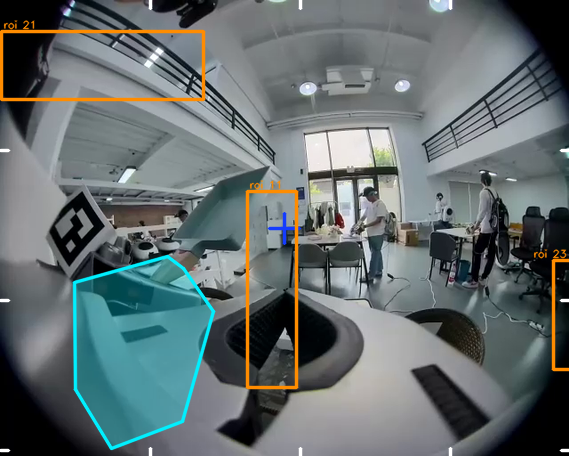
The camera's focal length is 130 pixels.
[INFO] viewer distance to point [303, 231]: 15.9 feet
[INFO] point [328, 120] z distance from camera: 14.2 feet
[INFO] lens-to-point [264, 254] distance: 14.2 feet
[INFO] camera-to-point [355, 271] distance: 7.9 feet
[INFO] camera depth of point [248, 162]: 9.5 feet
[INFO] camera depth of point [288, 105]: 14.8 feet
